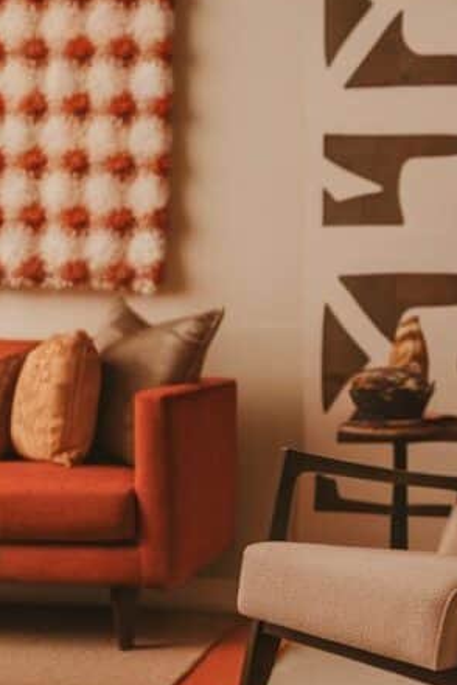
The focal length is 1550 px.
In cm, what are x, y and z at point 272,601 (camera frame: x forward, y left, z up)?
(300, -9, -51)

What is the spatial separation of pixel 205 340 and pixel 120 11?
1172mm

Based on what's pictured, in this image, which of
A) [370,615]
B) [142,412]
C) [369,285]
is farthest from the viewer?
[369,285]

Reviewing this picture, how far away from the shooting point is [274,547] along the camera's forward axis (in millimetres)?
3074

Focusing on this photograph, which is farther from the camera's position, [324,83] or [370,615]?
[324,83]

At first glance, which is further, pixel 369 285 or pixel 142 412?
pixel 369 285

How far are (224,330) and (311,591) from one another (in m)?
2.09

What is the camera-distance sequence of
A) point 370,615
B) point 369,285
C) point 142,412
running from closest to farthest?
point 370,615 → point 142,412 → point 369,285

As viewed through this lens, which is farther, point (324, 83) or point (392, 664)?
point (324, 83)

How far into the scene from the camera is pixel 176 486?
13.4ft

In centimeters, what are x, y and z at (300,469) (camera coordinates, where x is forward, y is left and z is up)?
(337, -16, -28)

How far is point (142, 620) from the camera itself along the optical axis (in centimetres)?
454

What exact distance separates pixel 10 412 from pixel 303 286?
3.32ft

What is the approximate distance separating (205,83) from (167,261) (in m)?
0.57

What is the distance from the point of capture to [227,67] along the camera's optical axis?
4914mm

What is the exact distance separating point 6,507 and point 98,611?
66 centimetres

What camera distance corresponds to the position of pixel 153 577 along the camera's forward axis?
404 centimetres

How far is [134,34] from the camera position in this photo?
4924 mm

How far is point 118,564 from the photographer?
13.3 ft

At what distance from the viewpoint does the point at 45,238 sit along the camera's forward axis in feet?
16.4

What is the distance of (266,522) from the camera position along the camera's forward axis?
16.0 ft

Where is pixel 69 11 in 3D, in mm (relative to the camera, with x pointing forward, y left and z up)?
(4974, 499, 1034)

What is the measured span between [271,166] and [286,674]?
5.71ft
